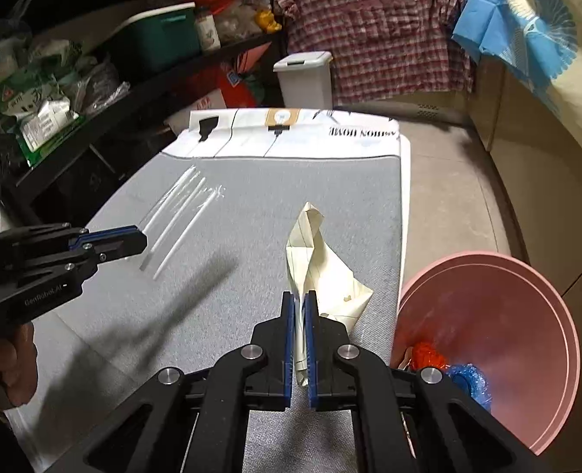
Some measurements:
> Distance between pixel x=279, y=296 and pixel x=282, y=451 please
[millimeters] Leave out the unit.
131
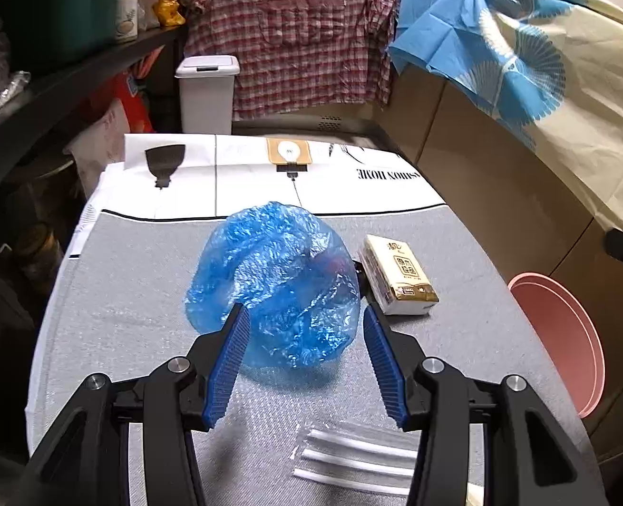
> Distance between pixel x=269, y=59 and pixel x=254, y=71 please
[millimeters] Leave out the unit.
74
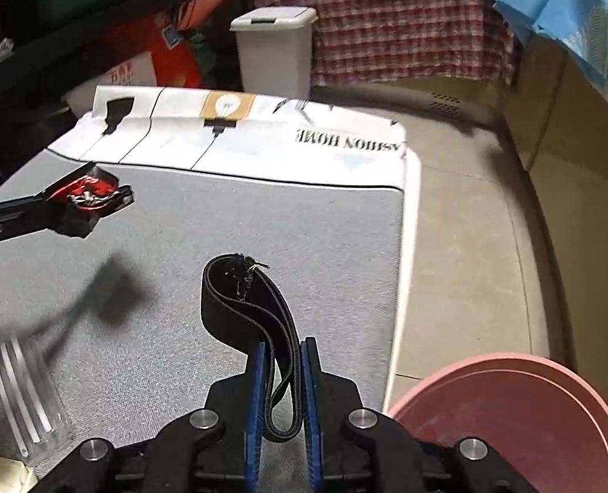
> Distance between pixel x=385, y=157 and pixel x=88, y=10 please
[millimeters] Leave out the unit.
545
